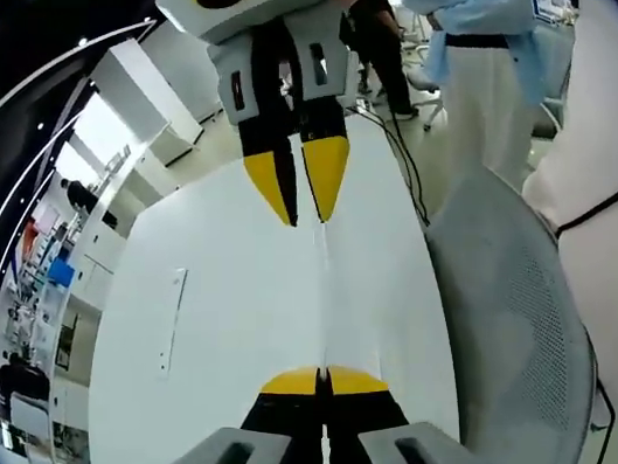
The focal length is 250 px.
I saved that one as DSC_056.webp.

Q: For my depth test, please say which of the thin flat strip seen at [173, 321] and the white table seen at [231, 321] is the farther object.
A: the thin flat strip
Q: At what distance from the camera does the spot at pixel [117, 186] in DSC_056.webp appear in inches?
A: approx. 85.4 inches
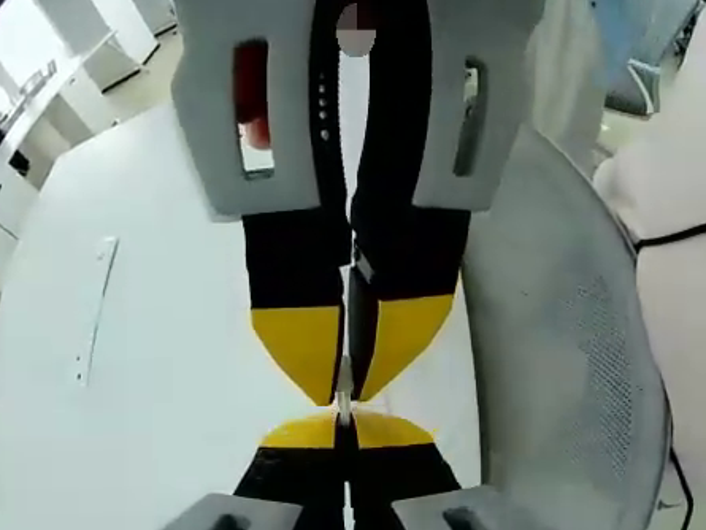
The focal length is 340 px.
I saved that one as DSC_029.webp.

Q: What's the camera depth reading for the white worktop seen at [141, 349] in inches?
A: approx. 16.0 inches
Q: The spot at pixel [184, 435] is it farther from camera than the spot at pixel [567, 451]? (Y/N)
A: Y
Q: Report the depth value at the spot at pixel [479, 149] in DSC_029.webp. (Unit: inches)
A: approx. 2.7 inches
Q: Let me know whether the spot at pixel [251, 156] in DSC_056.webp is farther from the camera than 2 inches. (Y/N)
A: Y
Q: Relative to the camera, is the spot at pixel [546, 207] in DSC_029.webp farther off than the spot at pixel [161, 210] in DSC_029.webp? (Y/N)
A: N
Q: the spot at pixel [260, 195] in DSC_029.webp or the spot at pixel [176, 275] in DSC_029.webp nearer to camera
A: the spot at pixel [260, 195] in DSC_029.webp
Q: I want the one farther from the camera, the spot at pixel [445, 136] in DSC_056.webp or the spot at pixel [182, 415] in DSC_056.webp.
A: the spot at pixel [445, 136] in DSC_056.webp
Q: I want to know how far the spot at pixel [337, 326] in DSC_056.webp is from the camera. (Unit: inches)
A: approx. 14.2 inches
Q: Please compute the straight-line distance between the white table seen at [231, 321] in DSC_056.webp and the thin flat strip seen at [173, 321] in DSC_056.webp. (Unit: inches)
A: approx. 7.9 inches
